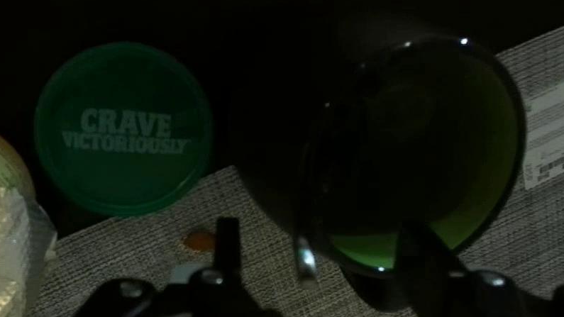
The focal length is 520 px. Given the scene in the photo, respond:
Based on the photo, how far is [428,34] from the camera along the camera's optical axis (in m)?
0.177

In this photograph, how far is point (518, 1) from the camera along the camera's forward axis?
311 mm

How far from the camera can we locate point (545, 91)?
335 mm

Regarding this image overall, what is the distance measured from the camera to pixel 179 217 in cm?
27.6

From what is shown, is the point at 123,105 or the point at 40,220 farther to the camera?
the point at 123,105

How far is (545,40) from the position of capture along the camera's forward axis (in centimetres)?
32.4

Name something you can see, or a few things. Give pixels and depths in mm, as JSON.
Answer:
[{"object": "loose almond", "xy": [199, 240], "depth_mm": 280}, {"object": "green lid", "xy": [125, 130], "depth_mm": 249}]

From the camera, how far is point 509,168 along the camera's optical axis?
205mm

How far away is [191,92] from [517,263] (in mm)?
258

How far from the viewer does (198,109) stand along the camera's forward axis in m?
0.256

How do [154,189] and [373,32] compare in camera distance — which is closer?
[373,32]

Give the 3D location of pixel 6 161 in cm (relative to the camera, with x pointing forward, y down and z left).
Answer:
(21.3, 0.1, 11.9)

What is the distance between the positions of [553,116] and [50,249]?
0.302 meters

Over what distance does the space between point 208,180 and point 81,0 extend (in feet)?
0.350

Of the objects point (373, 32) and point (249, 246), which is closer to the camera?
point (373, 32)

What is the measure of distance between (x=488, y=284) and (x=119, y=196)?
184mm

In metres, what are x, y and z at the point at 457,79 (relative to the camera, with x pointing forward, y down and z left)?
(0.202, -0.029, -0.064)

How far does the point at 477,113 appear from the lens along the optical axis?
21.0cm
